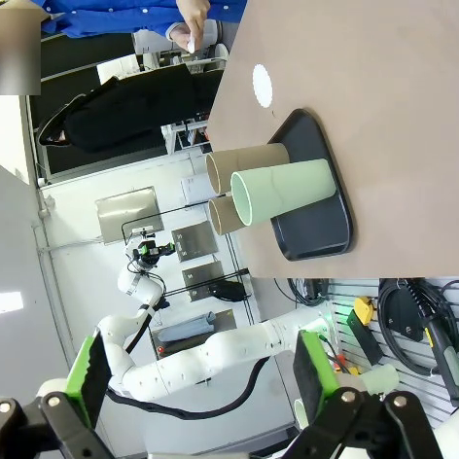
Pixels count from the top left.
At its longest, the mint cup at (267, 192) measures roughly 16.8 cm.
